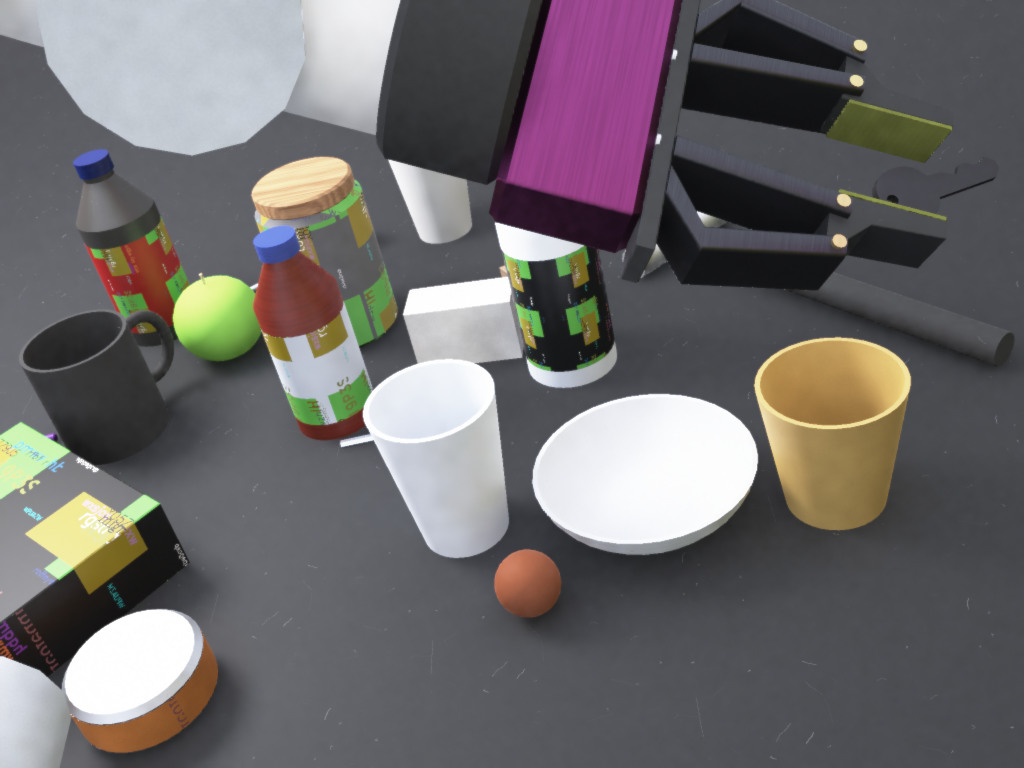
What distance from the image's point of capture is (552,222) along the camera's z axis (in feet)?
1.162

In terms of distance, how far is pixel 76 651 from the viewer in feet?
2.403

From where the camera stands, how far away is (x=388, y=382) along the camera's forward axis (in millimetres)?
721

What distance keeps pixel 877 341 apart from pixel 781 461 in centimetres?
20.3

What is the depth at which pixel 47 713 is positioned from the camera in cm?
49.7

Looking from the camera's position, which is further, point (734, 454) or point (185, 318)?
point (185, 318)

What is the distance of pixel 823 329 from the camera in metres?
0.857

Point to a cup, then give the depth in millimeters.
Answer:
[834, 457], 645 millimeters

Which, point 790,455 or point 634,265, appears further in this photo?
point 790,455

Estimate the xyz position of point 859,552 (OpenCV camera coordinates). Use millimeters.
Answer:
(205, 100, 673)

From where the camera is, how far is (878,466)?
2.158 ft

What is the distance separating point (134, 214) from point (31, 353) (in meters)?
0.155

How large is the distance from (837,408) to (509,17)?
17.64 inches

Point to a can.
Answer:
(140,681)

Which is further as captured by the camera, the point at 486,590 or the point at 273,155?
the point at 273,155

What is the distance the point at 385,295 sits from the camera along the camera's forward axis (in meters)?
0.959

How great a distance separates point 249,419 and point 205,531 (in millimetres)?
128

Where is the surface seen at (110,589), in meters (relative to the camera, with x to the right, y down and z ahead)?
(-0.260, 0.133, 0.740)

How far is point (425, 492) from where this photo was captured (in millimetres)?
695
